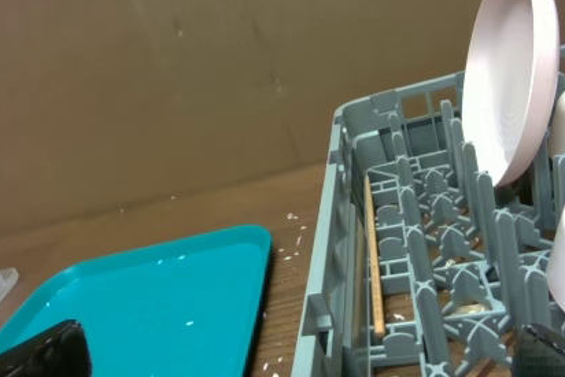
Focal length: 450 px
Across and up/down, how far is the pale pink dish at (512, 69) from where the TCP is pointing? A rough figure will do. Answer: right 186 millimetres, then up 0 millimetres
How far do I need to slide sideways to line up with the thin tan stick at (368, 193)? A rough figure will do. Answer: right 71 millimetres
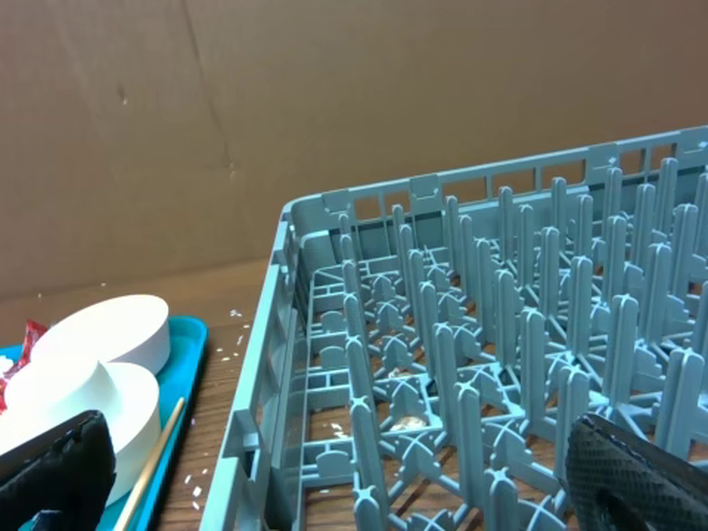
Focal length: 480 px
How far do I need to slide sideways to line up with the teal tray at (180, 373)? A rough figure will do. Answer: left 142 millimetres
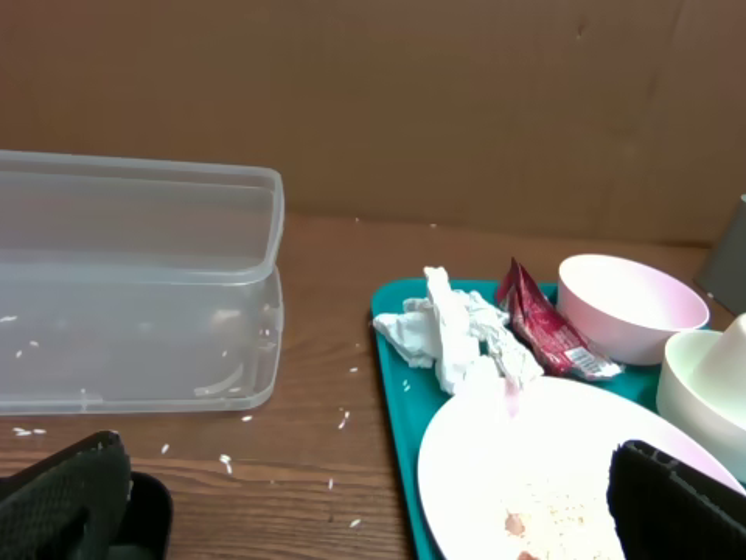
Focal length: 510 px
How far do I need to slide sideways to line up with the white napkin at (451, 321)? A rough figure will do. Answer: right 54 millimetres
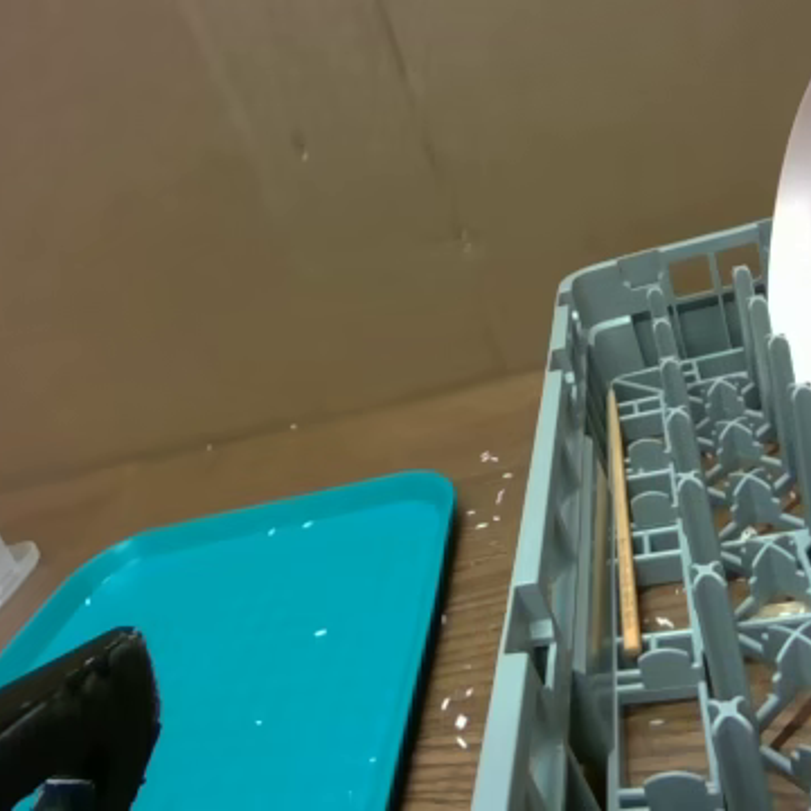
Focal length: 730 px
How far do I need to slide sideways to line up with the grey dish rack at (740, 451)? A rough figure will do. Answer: right 129 millimetres
